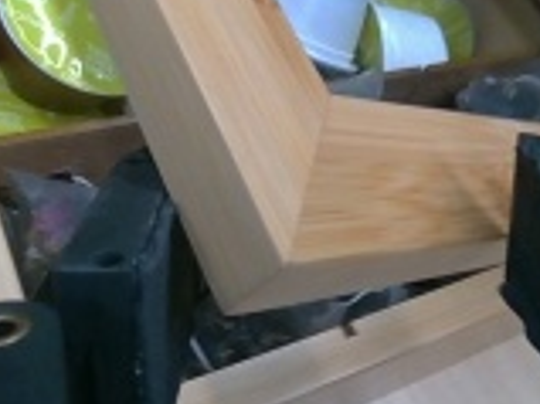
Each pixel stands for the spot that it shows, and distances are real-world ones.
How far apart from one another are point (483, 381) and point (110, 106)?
0.17 meters

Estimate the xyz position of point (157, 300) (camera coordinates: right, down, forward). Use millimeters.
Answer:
(-12, 10, 78)

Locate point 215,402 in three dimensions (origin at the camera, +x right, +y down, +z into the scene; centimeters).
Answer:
(-1.1, 4.1, 15.8)

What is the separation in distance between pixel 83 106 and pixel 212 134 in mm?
123

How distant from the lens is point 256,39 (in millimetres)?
108

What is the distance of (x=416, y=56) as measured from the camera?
254mm

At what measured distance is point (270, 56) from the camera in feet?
0.35

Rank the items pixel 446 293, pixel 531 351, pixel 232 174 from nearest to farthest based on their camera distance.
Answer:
1. pixel 232 174
2. pixel 446 293
3. pixel 531 351

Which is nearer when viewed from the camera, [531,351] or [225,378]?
[225,378]

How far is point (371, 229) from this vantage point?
9.7cm

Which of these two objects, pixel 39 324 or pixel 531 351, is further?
pixel 531 351

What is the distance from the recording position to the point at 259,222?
87mm

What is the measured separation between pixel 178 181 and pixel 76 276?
0.083 ft

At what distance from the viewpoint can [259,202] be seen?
88 mm

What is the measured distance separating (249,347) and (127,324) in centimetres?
10.7

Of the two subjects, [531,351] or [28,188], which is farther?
[531,351]

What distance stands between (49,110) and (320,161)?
0.13m

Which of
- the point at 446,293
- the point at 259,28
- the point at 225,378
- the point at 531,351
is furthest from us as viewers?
the point at 531,351

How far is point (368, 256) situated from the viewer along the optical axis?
0.311ft

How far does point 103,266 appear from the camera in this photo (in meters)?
0.07

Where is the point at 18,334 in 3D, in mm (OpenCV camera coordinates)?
(-22, 12, 67)

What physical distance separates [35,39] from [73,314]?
0.14 metres

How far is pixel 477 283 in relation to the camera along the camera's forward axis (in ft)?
0.65
